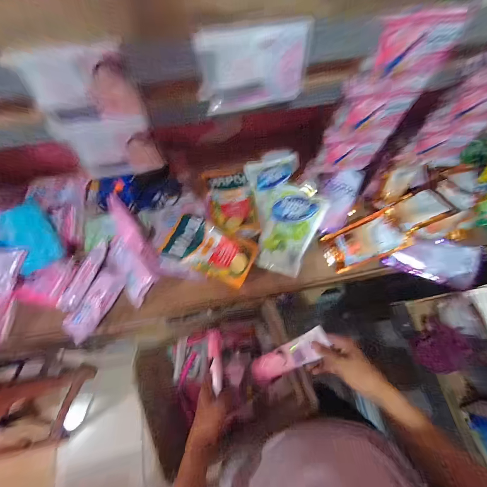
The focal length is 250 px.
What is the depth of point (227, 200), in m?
0.70
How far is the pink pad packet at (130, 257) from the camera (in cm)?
60.3
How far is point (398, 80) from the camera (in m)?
0.35
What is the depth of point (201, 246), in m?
0.61
